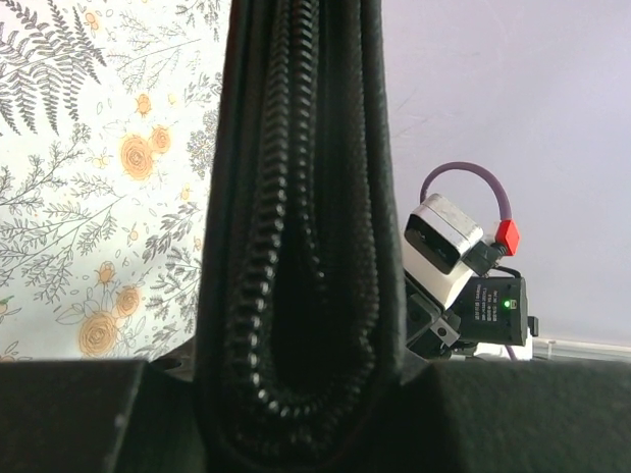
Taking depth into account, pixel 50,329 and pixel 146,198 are 15.2cm apart.
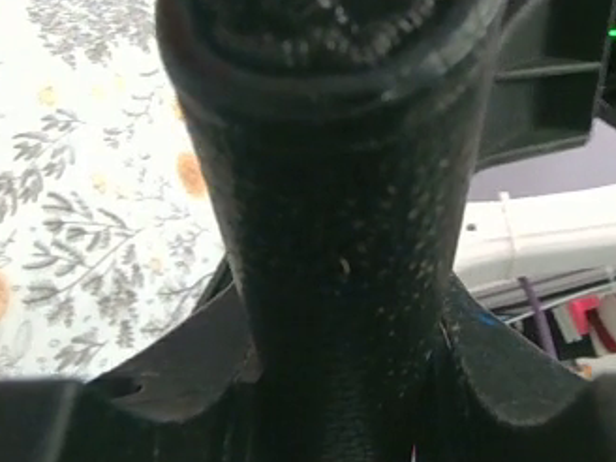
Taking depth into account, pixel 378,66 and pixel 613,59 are 30.0cm apart.
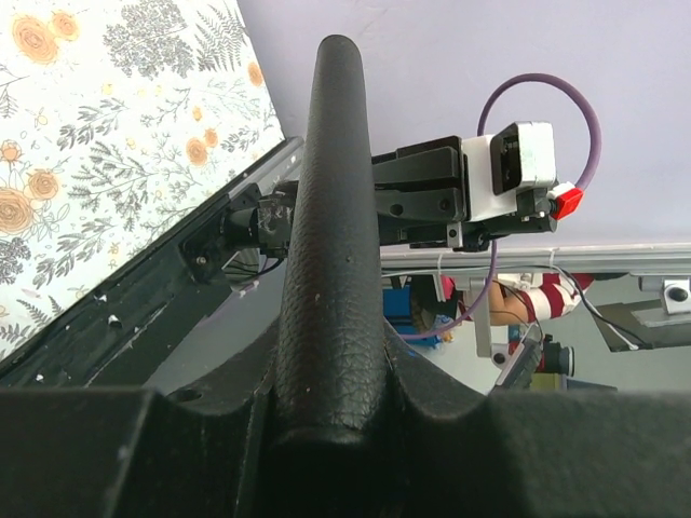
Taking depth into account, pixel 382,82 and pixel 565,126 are 30.1cm apart.
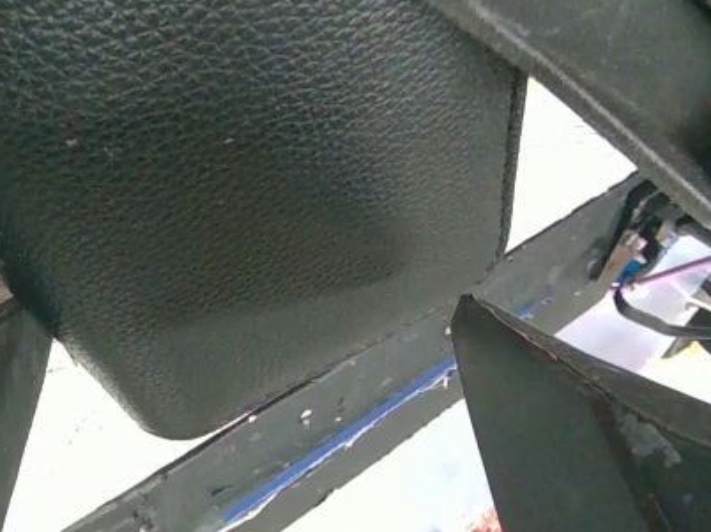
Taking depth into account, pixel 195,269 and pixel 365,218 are 3.6cm apart.
